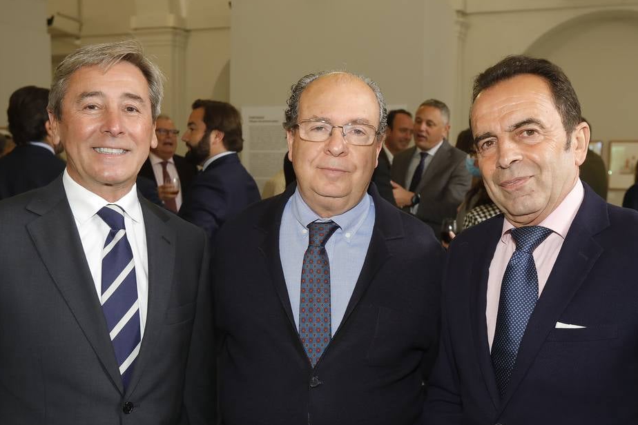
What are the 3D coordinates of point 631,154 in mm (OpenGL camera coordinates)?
(5034, 938, -10198)

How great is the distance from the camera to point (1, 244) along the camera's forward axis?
150 centimetres

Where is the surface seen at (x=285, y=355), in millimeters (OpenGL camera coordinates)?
(-92, -395, -1751)

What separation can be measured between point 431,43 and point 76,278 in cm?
541

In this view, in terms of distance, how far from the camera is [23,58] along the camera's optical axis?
7414mm

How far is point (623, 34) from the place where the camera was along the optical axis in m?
10.3

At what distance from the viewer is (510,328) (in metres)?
1.53

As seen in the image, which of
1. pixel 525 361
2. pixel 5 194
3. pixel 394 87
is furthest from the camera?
pixel 394 87

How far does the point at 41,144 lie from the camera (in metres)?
3.37

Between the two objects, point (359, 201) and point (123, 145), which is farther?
point (359, 201)

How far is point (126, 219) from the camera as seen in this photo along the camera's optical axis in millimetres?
1724

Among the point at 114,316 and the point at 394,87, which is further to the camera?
the point at 394,87

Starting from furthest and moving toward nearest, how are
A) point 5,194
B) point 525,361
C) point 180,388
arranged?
point 5,194
point 180,388
point 525,361

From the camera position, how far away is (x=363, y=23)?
618cm

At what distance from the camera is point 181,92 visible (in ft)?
40.0

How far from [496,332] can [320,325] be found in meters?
0.50

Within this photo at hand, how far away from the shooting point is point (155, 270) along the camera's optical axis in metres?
1.67

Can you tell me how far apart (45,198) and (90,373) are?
1.49 ft

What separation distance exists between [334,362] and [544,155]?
77 cm

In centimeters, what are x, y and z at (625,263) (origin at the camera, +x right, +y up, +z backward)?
(69, -12, -142)

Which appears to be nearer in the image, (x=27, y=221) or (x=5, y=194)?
(x=27, y=221)

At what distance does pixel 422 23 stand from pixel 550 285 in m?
4.94

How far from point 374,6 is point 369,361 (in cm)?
498
